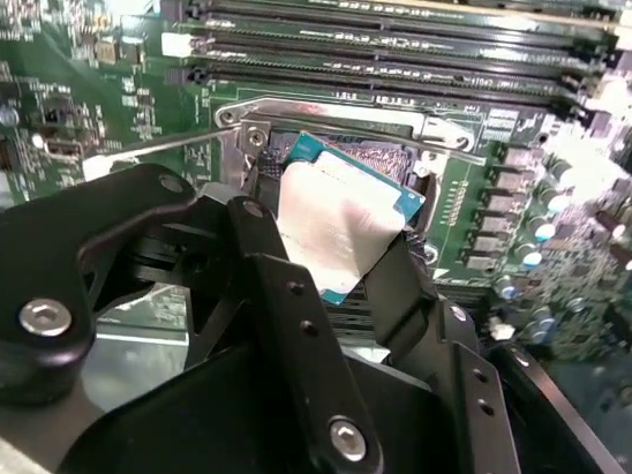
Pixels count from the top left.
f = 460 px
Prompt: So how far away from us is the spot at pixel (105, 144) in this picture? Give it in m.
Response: 0.186 metres

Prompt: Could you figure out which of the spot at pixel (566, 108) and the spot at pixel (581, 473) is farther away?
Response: The spot at pixel (566, 108)

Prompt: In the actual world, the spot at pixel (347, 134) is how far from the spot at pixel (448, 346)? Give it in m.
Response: 0.105 metres

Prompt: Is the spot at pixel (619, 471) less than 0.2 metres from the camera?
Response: Yes

